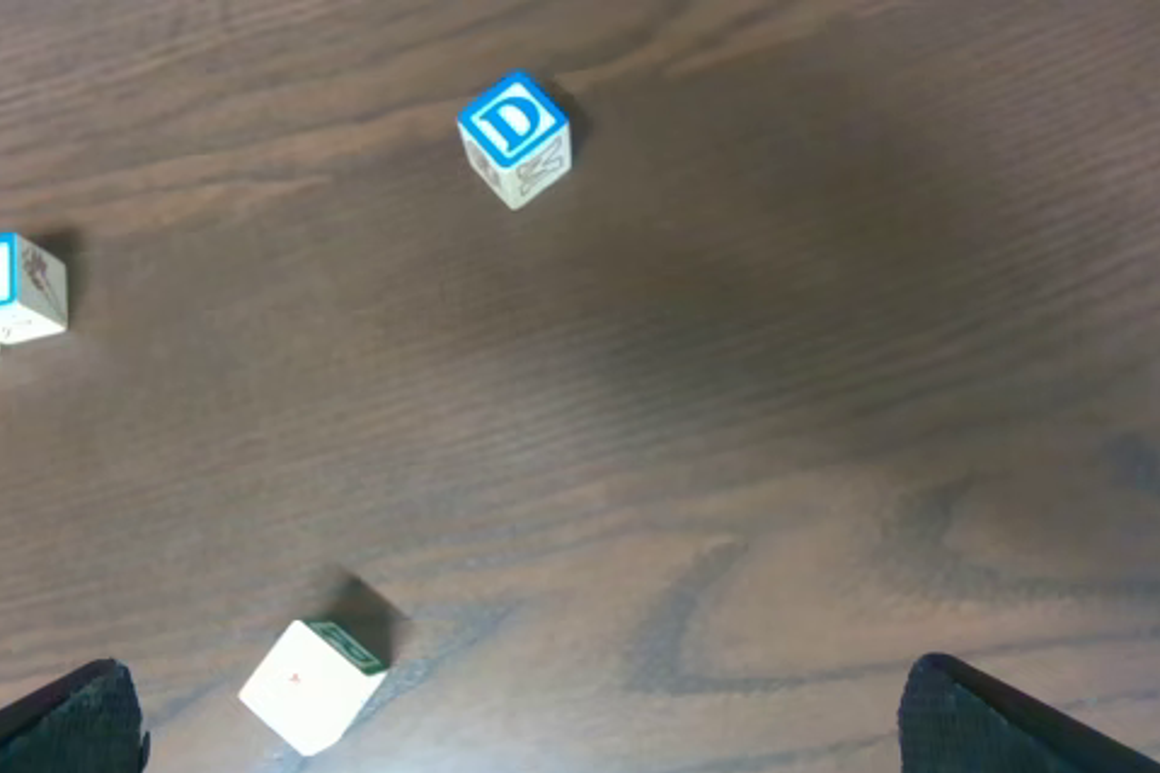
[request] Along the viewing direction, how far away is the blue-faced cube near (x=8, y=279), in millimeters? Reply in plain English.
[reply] The distance from the camera to the blue-faced cube near (x=8, y=279) is 286 millimeters.
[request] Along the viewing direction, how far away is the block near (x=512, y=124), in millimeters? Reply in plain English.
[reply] The distance from the camera to the block near (x=512, y=124) is 276 millimeters.
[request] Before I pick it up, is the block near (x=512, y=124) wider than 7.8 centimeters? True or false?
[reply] False
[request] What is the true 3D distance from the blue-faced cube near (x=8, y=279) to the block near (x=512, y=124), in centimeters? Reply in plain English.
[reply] The distance of the blue-faced cube near (x=8, y=279) from the block near (x=512, y=124) is about 19.2 centimeters.
